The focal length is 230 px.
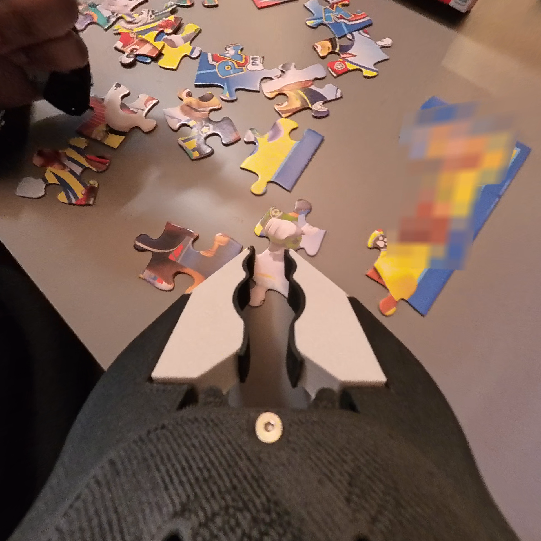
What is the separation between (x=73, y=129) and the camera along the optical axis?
0.18 m

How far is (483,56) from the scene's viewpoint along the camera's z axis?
213 mm

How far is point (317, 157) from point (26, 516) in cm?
21.0

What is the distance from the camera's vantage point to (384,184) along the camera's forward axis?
0.17 m

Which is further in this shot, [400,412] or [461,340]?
[461,340]

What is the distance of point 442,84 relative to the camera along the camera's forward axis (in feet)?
0.67

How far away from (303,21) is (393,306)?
28.6 centimetres

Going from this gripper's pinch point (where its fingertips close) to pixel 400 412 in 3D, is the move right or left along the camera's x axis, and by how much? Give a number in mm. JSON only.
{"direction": "right", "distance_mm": 32}

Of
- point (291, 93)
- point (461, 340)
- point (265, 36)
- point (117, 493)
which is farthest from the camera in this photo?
point (265, 36)

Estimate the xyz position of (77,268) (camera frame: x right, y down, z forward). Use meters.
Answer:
(-0.130, -0.001, 0.154)

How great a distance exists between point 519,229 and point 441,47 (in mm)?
191

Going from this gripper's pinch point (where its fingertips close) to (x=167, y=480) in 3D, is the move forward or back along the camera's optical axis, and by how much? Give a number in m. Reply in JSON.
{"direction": "back", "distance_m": 0.110}

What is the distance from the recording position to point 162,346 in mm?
72

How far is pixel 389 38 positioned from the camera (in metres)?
0.22

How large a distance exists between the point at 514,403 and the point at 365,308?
132 millimetres

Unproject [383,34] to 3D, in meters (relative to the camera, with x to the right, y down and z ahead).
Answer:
(0.110, -0.229, 0.220)

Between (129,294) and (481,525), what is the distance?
0.17m

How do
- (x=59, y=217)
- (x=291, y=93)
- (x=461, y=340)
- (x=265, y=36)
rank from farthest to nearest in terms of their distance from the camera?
1. (x=265, y=36)
2. (x=291, y=93)
3. (x=59, y=217)
4. (x=461, y=340)

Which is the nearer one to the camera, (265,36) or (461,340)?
(461,340)

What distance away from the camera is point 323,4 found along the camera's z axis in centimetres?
23.1

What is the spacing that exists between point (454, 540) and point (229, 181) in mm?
187

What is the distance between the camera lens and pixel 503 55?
8.40 inches

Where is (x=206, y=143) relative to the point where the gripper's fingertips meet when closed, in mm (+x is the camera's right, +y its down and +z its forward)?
(-52, -88, 31)

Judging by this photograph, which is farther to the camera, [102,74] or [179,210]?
[102,74]

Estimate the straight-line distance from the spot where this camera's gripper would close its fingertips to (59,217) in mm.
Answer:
155

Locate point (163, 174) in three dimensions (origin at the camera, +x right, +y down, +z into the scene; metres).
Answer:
(-0.083, -0.074, 0.175)

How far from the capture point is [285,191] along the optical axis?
172 mm
